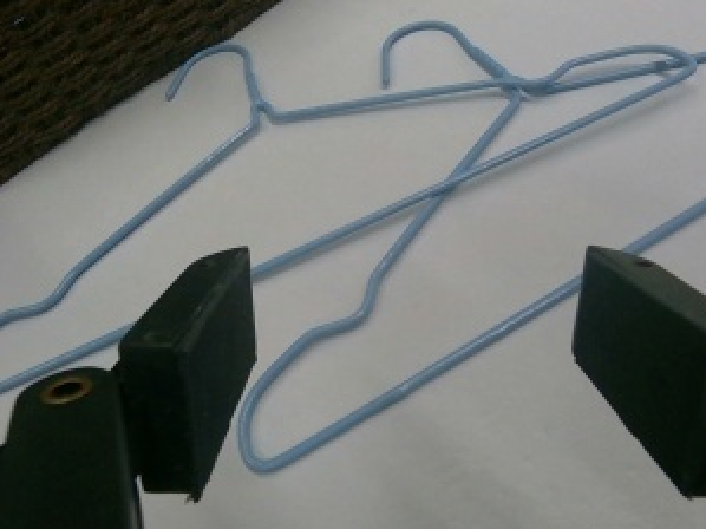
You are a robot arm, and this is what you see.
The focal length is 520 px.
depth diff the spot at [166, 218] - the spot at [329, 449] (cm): 8.4
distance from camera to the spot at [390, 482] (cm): 18.0
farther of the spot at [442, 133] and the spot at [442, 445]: spot at [442, 133]
